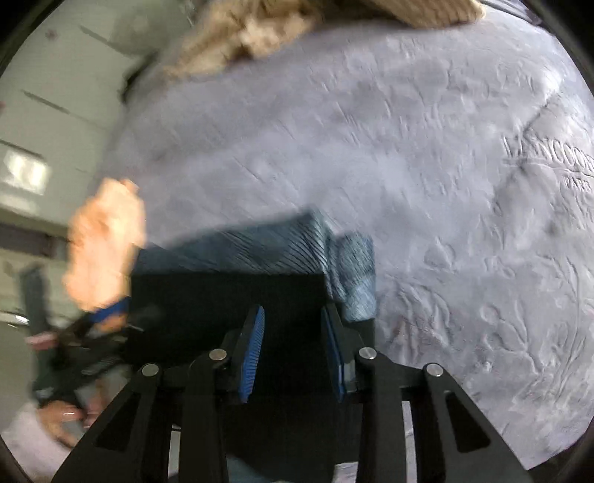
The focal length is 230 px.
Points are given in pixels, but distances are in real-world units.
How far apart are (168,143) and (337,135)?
1.029 feet

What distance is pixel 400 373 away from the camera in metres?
0.068

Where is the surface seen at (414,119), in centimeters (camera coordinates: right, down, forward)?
(12.2, -13.5, 17.6)

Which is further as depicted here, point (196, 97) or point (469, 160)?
point (196, 97)

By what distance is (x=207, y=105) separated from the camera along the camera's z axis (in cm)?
30.8

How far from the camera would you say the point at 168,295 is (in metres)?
0.197

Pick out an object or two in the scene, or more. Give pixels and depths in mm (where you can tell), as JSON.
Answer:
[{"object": "blue patterned garment", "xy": [345, 268]}, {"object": "black pants", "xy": [222, 297], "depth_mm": 169}]

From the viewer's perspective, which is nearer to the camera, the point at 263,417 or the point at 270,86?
the point at 263,417

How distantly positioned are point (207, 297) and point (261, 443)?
0.123 m

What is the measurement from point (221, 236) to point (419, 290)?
0.525 ft

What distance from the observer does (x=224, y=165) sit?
10.51 inches

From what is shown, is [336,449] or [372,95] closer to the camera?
[336,449]

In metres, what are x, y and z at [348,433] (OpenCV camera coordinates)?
(0.035, 0.110, 0.107)

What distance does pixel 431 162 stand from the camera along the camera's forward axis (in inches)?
6.65

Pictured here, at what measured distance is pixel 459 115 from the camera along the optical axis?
0.503 ft

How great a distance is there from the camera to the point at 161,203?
31.4 cm

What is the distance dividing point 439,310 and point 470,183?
0.380 ft

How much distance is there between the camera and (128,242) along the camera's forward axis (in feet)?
1.055
